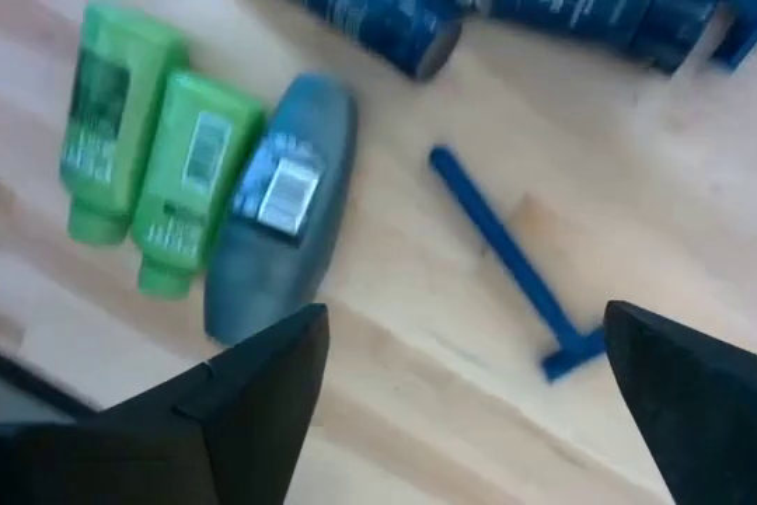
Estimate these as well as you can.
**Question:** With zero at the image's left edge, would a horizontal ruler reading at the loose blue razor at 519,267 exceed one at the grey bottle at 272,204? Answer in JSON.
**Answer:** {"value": "yes"}

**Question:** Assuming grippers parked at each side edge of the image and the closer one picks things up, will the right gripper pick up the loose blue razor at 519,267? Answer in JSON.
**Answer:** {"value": "yes"}

